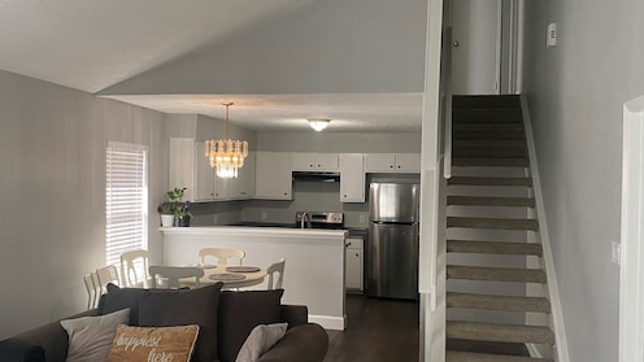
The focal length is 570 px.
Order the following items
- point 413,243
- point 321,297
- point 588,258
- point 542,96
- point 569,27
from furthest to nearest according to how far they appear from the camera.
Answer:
1. point 413,243
2. point 321,297
3. point 542,96
4. point 569,27
5. point 588,258

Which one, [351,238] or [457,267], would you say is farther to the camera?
[351,238]

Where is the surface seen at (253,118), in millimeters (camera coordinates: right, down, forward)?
(-854, -778, 7129)

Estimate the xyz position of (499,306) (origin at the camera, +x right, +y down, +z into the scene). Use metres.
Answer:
(1.34, 0.95, 4.28)

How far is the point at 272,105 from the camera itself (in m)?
5.86

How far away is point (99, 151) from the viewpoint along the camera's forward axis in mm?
5279

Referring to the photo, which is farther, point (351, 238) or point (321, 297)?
point (351, 238)

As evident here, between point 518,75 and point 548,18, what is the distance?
161 cm

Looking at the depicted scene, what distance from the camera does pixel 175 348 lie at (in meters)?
3.50

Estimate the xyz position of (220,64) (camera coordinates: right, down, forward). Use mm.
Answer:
(-903, -1034, 5056)

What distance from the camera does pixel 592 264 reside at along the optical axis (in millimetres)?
3394

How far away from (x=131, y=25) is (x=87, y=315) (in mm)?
2099

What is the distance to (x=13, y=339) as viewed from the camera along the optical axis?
10.9 ft

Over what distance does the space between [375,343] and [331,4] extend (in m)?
3.34

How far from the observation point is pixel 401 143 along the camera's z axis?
8592mm

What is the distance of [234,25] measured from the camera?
4760 mm

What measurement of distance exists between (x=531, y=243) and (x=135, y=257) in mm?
3750

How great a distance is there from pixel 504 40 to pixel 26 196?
17.4 feet

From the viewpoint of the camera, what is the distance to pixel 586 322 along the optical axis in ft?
11.5

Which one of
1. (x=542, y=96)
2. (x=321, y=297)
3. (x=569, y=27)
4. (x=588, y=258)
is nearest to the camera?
(x=588, y=258)

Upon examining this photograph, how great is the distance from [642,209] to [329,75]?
9.19 feet

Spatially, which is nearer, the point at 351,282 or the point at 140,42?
the point at 140,42

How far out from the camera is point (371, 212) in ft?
27.0
